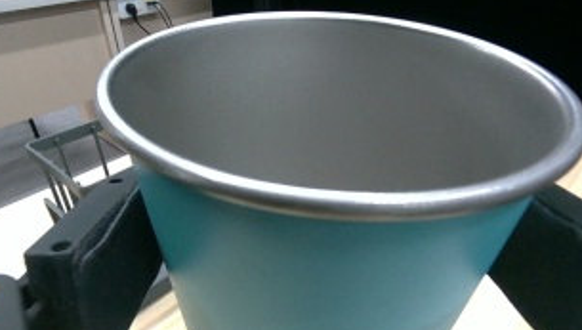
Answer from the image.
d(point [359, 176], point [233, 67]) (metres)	0.054
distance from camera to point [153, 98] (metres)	0.088
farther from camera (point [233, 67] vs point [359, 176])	point [359, 176]
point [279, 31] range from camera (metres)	0.113
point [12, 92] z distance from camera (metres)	1.359
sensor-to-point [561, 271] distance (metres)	0.073
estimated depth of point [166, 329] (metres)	0.280
